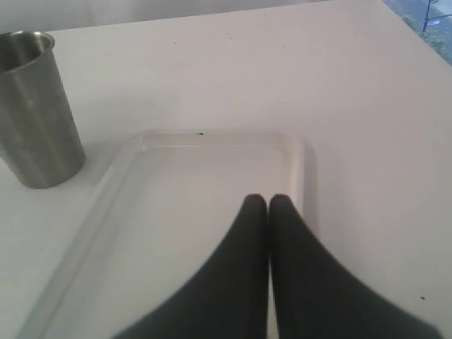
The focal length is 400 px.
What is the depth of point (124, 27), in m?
0.720
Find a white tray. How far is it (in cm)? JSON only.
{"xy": [171, 192], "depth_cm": 36.5}
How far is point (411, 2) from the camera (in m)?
2.189
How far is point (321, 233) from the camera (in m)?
0.317
